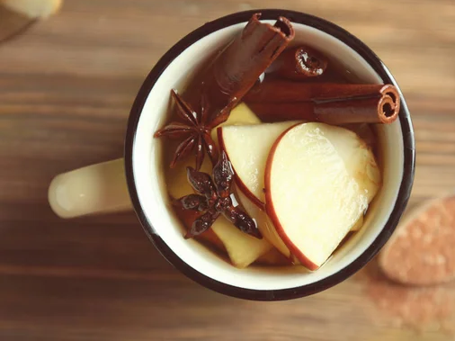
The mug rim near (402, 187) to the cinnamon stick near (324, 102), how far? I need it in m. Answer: Best guess: 0.037 meters.
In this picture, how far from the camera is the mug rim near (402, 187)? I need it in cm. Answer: Around 25.9 centimeters.
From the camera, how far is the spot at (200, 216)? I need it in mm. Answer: About 276 millimeters from the camera.
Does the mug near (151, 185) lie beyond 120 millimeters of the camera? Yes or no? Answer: yes
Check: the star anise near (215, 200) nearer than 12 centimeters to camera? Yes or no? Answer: no
